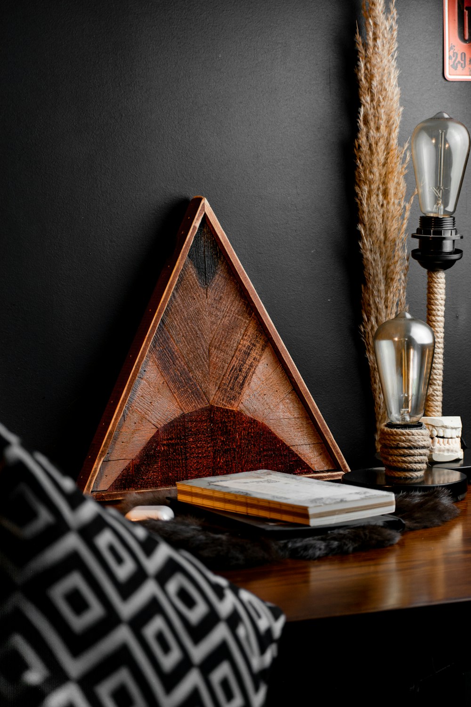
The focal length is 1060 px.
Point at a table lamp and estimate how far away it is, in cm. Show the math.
Pixel: (404, 392)
Edge pixels: (404, 312), (405, 477)
Apparent span = √((405 - 404)² + (477 - 312)²) = 165 px
Actual span ≈ 17.8 cm
Depth = focal length · actual span / apparent span = 1060 · 17.8 / 165 = 114.4 cm
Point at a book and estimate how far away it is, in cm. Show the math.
Pixel: (277, 527)
Edge pixels: (176, 516), (402, 529)
Apparent span = √((402 - 176)² + (529 - 516)²) = 226 px
Actual span ≈ 21.0 cm
Depth = focal length · actual span / apparent span = 1060 · 21.0 / 226 = 98.5 cm
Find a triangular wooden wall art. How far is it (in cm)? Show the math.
Pixel: (207, 383)
Edge pixels: (196, 476), (205, 199)
Apparent span = √((205 - 196)² + (476 - 199)²) = 277 px
Actual span ≈ 32.3 cm
Depth = focal length · actual span / apparent span = 1060 · 32.3 / 277 = 123.6 cm
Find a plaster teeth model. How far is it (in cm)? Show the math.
Pixel: (444, 438)
Edge pixels: (441, 417), (448, 461)
Apparent span = √((448 - 441)² + (461 - 417)²) = 45 px
Actual span ≈ 4.9 cm
Depth = focal length · actual span / apparent span = 1060 · 4.9 / 45 = 115.4 cm
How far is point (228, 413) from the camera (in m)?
1.249
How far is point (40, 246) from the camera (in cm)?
119.6
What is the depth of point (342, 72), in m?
1.328
